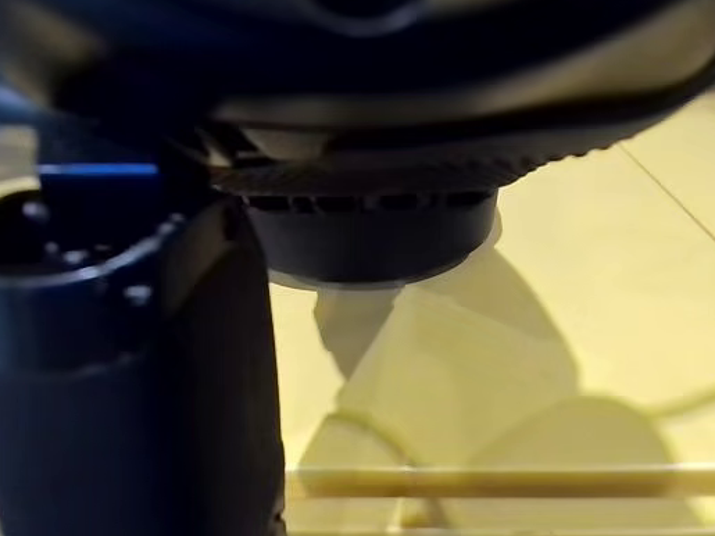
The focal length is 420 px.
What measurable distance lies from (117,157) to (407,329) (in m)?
0.120

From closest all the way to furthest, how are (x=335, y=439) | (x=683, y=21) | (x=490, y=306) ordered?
(x=683, y=21) → (x=335, y=439) → (x=490, y=306)

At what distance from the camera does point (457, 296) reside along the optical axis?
16.6cm

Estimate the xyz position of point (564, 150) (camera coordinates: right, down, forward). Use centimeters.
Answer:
(3.0, -1.7, 6.5)

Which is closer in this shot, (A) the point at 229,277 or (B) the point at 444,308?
(A) the point at 229,277

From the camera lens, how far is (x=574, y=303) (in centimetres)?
15.7

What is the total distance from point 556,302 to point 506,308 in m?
0.018

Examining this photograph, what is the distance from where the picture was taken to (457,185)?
7.5cm

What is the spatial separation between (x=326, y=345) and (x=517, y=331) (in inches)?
2.65

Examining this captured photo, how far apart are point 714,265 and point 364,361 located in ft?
0.450

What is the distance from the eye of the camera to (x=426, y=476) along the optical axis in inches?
4.51

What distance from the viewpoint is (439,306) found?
0.534ft

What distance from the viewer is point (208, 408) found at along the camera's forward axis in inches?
2.22

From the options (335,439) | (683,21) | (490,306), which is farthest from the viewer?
(490,306)

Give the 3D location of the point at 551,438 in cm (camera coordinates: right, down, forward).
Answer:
(5.4, 4.8, 11.8)

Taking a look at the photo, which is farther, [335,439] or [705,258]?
[705,258]

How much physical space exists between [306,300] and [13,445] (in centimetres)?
13.0

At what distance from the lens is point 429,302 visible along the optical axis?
0.165 m

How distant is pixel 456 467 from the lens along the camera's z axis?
0.377ft

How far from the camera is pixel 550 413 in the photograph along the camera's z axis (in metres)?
0.124

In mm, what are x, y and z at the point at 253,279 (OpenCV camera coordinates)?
(-17, 2, 70)

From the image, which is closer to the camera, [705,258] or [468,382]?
[468,382]

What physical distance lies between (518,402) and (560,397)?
1.2cm
